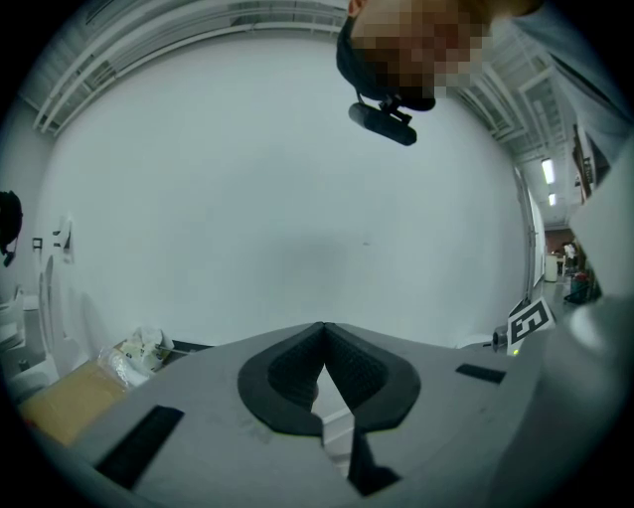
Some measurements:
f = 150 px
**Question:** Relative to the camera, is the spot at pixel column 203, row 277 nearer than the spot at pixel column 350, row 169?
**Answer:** yes

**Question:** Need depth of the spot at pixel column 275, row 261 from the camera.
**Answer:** around 434 millimeters

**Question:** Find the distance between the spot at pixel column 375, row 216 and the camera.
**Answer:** around 489 millimeters

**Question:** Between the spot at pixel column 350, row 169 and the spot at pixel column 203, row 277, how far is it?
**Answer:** around 600 millimeters

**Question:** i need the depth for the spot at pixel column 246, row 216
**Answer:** around 419 millimeters

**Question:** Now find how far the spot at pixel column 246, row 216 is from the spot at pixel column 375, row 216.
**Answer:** around 417 millimeters

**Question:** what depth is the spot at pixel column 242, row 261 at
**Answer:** around 418 millimeters

